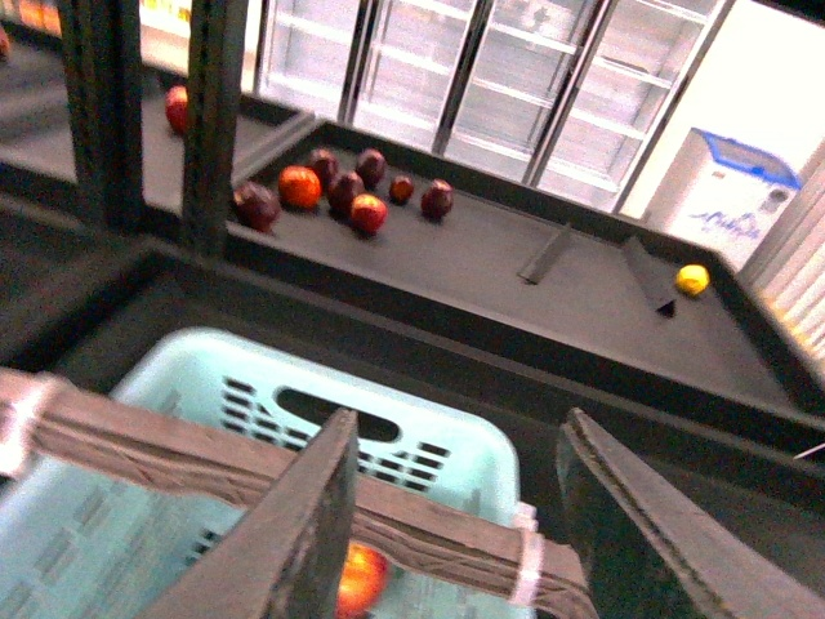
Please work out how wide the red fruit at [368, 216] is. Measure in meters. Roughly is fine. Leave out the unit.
0.07
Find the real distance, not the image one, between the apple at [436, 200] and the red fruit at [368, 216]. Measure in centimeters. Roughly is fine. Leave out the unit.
23
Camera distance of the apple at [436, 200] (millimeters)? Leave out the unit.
1225
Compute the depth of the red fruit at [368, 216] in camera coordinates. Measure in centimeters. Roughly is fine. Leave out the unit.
106
